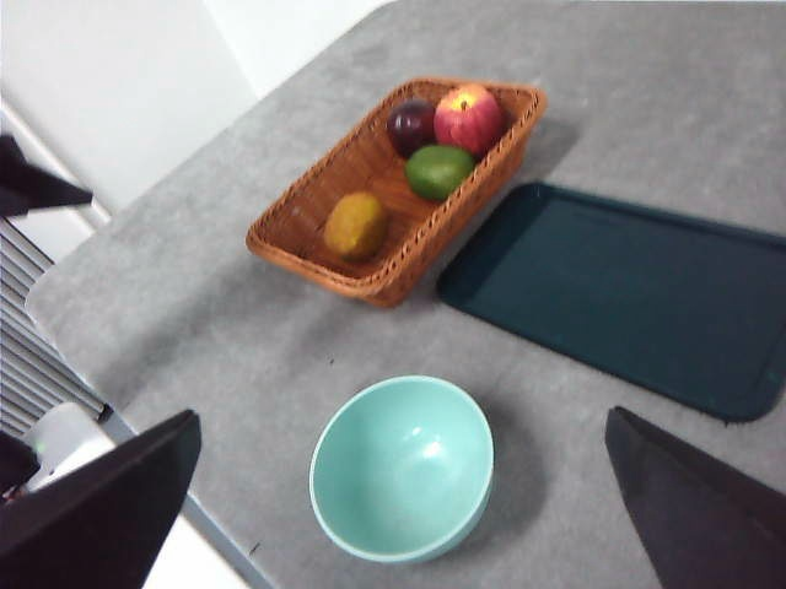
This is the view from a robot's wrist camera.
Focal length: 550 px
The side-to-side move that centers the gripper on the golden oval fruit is 4.3 cm left.
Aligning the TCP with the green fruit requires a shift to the right.
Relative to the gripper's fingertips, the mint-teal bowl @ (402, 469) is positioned 0.1 cm left, 18.7 cm down and 21.7 cm forward.
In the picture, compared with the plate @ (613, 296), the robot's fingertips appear lower.
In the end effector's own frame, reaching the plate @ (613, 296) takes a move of 16.5 cm right, 8.8 cm down and 30.1 cm forward.
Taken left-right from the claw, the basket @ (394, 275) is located 0.7 cm left.
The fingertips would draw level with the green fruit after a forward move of 42.6 cm.
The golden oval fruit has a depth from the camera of 51.3 cm.
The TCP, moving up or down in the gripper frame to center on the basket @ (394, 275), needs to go 7.7 cm down.
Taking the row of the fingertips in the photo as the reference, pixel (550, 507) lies below it.
